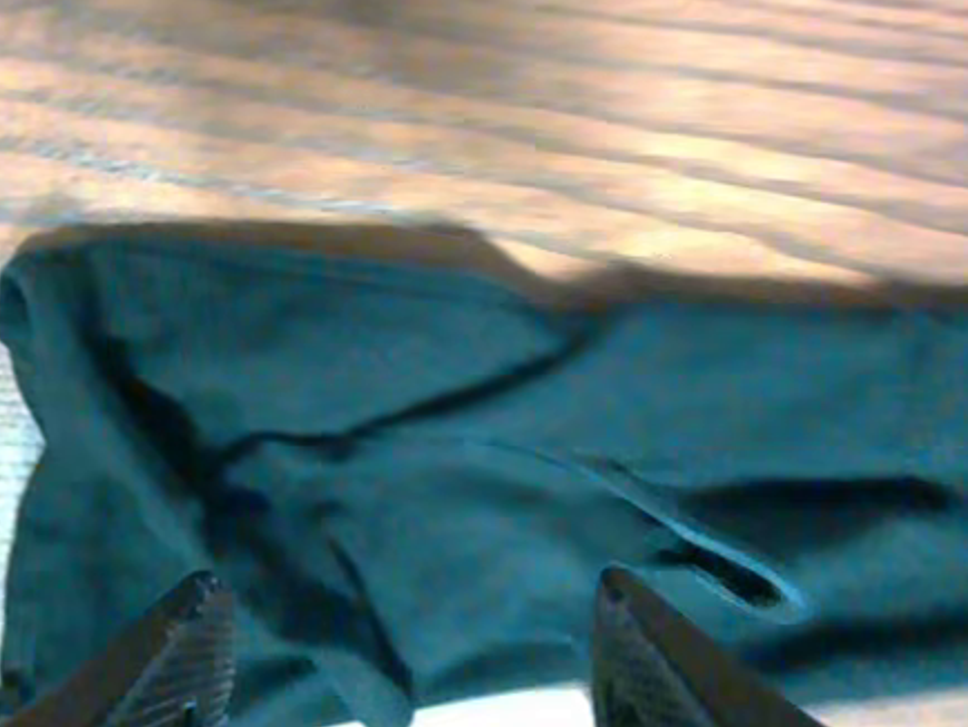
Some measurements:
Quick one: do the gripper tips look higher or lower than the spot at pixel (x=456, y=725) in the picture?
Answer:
higher
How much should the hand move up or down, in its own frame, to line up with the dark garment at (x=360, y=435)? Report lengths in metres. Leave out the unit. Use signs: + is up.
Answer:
-0.035
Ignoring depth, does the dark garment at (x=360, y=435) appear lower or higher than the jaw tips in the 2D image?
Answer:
higher
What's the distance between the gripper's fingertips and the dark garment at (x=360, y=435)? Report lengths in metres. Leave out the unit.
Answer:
0.102
